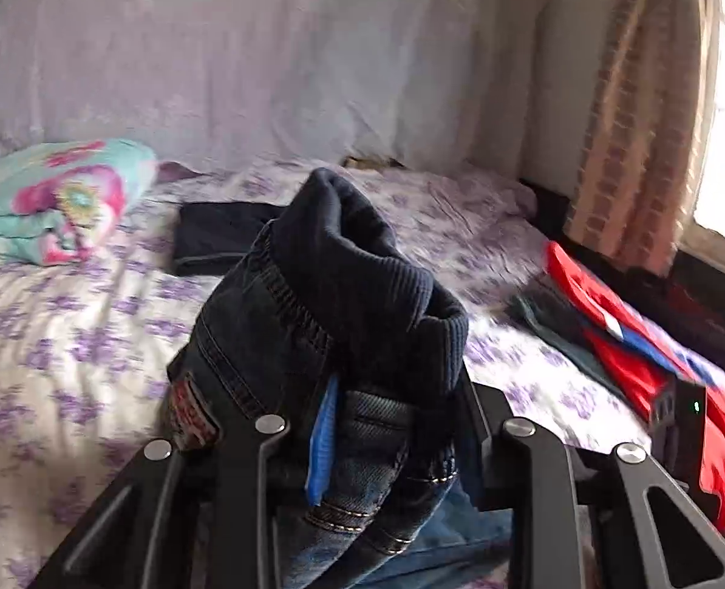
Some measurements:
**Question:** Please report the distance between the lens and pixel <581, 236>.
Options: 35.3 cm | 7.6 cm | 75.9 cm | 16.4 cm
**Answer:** 75.9 cm

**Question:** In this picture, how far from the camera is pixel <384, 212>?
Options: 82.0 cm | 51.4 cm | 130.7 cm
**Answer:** 82.0 cm

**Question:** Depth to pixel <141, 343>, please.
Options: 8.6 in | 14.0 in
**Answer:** 14.0 in

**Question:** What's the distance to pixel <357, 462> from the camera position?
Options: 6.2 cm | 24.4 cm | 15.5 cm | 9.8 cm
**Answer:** 9.8 cm

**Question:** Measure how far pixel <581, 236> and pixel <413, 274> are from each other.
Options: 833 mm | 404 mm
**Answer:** 833 mm

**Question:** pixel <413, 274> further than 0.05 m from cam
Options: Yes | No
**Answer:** Yes

